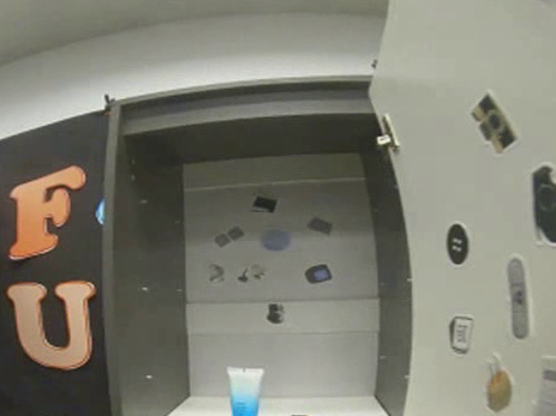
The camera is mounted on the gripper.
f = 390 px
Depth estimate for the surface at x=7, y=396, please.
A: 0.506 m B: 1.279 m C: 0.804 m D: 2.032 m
C

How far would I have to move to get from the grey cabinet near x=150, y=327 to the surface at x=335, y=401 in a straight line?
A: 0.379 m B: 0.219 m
A

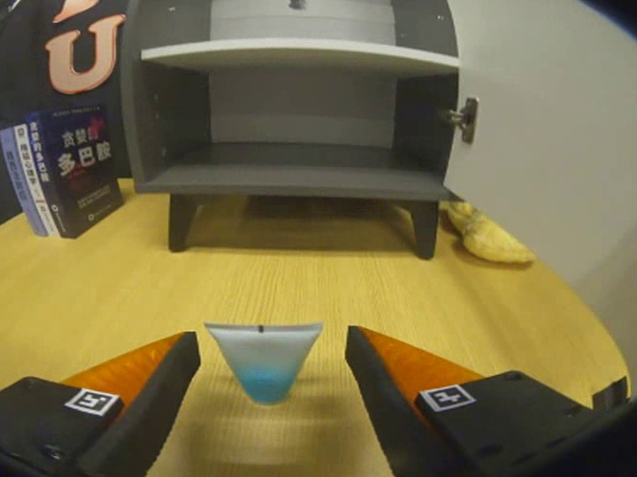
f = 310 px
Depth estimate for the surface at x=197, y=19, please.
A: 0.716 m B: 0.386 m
B

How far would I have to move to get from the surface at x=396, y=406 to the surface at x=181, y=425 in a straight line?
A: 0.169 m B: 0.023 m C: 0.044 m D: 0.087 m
A

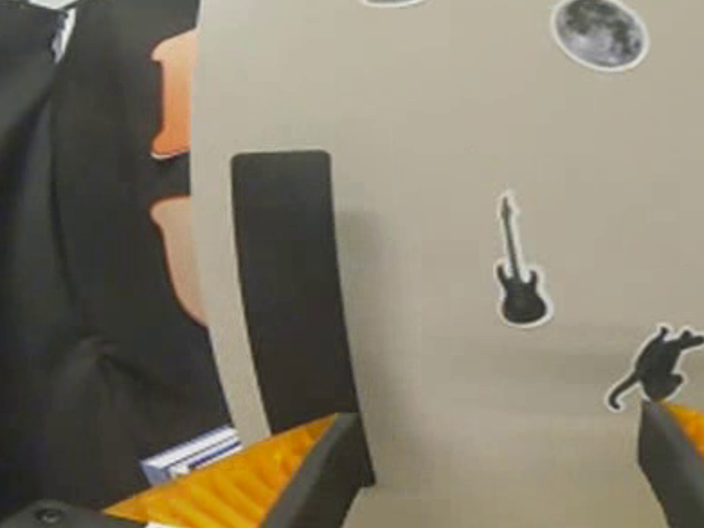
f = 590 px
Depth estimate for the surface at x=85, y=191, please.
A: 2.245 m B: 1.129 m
B

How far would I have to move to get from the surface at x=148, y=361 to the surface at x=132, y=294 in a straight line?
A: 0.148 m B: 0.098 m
A

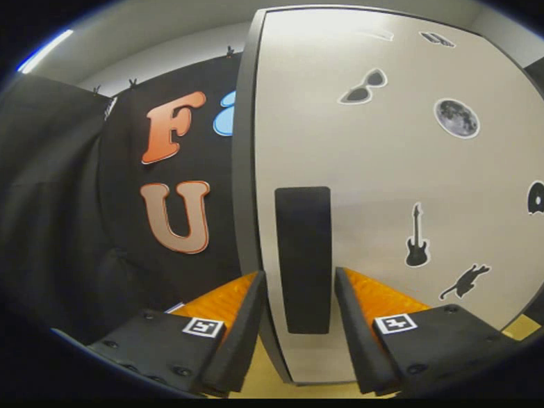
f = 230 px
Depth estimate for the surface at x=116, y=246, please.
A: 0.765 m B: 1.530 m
A

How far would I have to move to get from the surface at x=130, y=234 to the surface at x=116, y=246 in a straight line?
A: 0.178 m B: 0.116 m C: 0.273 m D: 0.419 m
B

